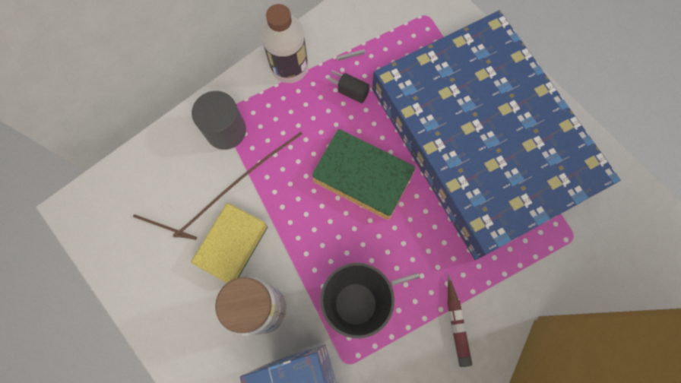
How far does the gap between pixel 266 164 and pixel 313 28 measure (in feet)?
0.720

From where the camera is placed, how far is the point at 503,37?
2.167 feet

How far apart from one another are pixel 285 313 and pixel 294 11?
79.1 centimetres

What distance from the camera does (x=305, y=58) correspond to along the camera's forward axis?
26.78 inches

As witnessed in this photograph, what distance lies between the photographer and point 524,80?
644 millimetres

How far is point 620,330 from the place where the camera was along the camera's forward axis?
16.24 inches

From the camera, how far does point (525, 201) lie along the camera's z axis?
60.1 centimetres

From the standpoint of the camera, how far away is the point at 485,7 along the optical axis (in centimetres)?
164.1

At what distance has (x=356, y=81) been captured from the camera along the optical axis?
2.200 ft

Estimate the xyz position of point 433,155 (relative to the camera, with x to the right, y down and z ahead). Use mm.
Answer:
(116, -45, 618)

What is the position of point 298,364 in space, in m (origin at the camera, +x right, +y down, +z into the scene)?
(-0.036, 0.147, 0.421)

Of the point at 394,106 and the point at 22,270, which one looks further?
the point at 22,270

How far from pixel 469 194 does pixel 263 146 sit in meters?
0.282

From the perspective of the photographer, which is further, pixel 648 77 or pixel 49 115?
pixel 648 77

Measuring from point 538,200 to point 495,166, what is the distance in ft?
0.215

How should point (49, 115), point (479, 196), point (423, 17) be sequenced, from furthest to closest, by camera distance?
point (49, 115) → point (423, 17) → point (479, 196)

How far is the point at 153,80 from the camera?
3.319ft
